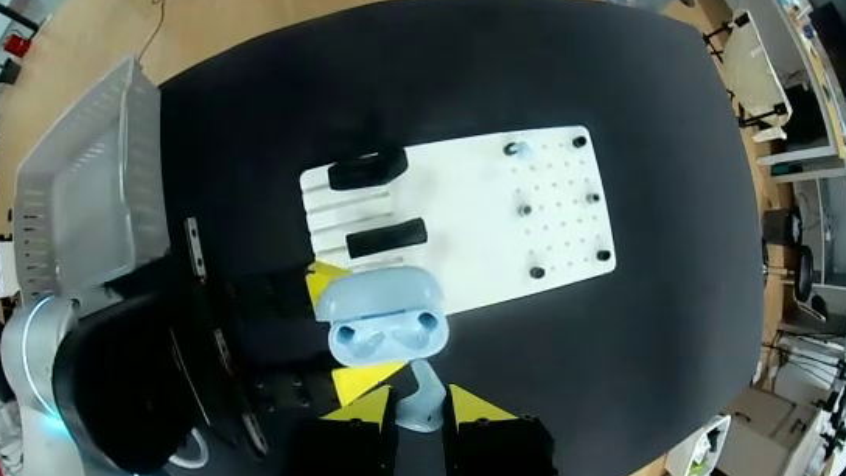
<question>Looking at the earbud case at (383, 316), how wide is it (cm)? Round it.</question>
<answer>4</answer>
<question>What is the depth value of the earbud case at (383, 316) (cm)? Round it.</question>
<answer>12</answer>
